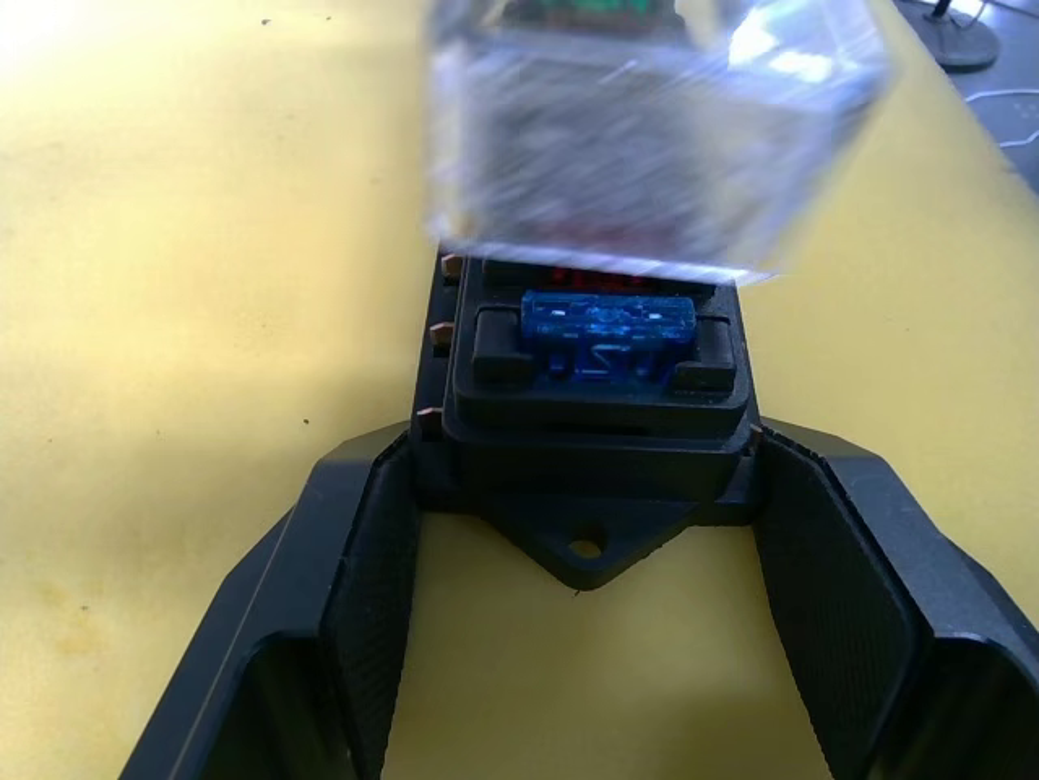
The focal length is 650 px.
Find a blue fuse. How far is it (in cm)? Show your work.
Location: (582, 333)
Edges: (524, 333), (691, 341)
Apparent size = sqrt((691 - 524)**2 + (341 - 333)**2) = 167 px
Real size ~ 2.0 cm
Distance = focal length * real size / apparent size = 650 * 2.0 / 167 = 7.8 cm
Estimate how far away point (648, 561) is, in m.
0.095
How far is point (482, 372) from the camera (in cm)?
7.8
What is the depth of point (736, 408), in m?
0.078
